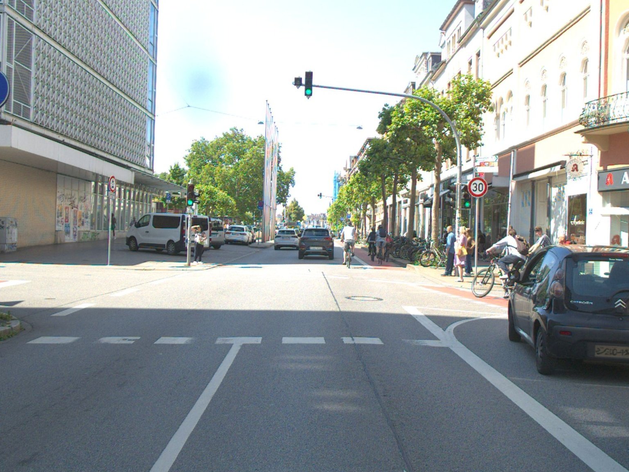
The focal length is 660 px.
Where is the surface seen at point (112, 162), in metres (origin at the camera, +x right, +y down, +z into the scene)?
(-11.06, -3.84, 36.42)

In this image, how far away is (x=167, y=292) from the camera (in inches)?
606

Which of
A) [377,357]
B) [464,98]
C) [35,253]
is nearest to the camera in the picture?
[377,357]

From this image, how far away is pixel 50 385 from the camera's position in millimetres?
6622

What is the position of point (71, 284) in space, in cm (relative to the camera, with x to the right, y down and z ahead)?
(-617, 117, 1695)

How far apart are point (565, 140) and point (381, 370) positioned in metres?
22.6

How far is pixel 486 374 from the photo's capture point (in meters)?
7.26

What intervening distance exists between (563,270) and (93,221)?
127 feet

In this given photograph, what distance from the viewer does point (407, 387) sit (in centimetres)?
664

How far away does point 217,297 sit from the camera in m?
14.5

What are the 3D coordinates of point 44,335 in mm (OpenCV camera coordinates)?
(-3883, 1359, 9601)

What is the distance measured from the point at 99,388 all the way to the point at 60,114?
29466 mm

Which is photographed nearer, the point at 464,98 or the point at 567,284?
the point at 567,284

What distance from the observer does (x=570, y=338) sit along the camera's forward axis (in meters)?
7.22

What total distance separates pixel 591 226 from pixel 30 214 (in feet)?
83.1

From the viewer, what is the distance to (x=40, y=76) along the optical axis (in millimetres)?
30642

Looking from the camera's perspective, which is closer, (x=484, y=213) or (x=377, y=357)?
(x=377, y=357)

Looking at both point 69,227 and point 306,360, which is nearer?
point 306,360

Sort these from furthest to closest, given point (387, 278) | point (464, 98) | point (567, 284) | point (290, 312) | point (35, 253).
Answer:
1. point (35, 253)
2. point (464, 98)
3. point (387, 278)
4. point (290, 312)
5. point (567, 284)

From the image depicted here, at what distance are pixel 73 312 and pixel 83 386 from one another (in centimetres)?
569

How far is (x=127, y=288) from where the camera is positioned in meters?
16.3

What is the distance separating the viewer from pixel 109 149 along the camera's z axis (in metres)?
41.5

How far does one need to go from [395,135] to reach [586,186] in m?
7.95
